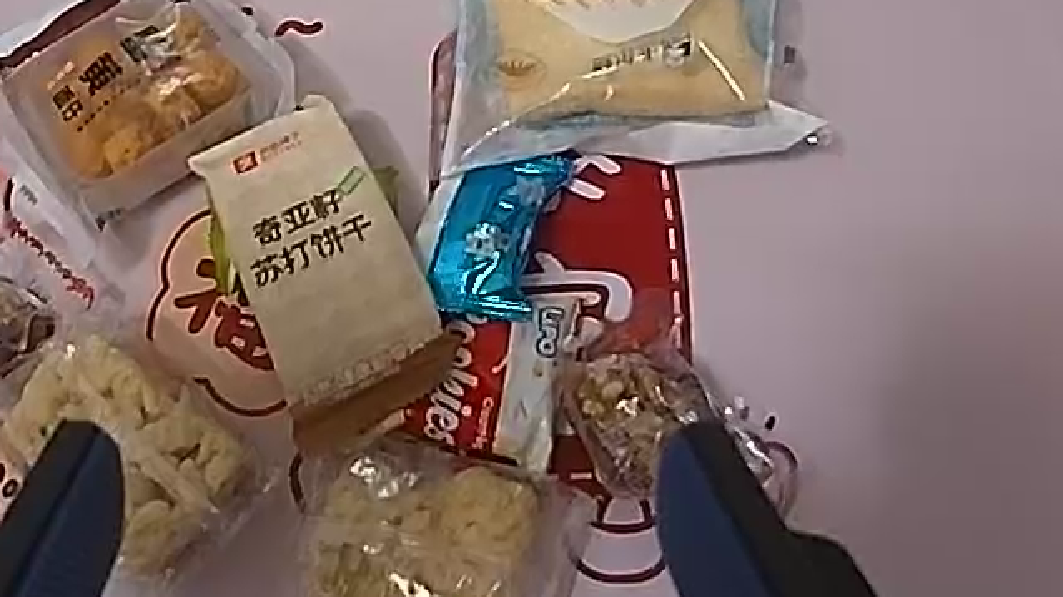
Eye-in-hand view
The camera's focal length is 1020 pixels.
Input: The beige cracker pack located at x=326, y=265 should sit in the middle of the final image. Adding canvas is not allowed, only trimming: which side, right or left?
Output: right
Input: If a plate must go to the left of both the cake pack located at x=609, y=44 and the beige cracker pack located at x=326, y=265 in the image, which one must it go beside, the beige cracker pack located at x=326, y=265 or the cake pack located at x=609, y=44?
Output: the beige cracker pack
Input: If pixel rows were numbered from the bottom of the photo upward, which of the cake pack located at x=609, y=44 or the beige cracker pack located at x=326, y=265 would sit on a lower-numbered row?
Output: the beige cracker pack
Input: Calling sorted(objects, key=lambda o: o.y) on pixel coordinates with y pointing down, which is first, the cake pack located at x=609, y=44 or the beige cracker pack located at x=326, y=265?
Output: the cake pack
